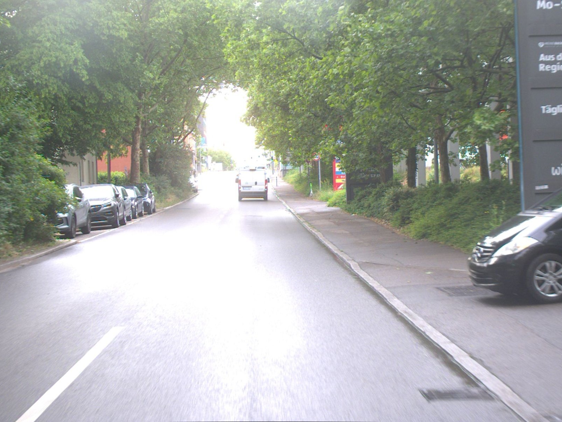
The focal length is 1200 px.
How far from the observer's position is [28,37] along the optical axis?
191ft

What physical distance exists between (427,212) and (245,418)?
24.5 metres

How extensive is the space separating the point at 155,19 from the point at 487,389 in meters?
58.3

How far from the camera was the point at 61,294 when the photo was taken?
17.4m

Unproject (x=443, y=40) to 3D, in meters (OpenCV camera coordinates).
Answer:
(3.34, -3.49, 24.84)

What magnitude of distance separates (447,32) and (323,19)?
10.4 metres

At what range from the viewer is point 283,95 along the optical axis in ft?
148

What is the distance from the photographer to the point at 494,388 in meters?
9.13

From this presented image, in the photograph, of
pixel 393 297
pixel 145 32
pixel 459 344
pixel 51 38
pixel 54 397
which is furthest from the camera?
pixel 145 32

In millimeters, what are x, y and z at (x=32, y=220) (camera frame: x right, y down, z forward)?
(-5728, 217, 27636)

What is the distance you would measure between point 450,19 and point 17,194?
8.79m

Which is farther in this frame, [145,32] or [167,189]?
[167,189]

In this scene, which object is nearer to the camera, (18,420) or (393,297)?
(18,420)

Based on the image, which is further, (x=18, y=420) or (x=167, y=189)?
(x=167, y=189)

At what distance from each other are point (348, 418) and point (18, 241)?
19144 millimetres

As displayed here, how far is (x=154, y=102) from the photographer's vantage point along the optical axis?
67.2 m

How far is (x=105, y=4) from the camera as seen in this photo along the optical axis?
58907mm

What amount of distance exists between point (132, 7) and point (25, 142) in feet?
130

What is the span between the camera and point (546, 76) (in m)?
21.2

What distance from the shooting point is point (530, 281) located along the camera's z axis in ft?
47.3

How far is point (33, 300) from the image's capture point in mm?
16356

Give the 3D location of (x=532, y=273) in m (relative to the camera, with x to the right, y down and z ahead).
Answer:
(2.95, 0.73, 14.17)

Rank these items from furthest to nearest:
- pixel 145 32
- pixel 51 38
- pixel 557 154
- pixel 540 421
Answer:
pixel 145 32, pixel 51 38, pixel 557 154, pixel 540 421
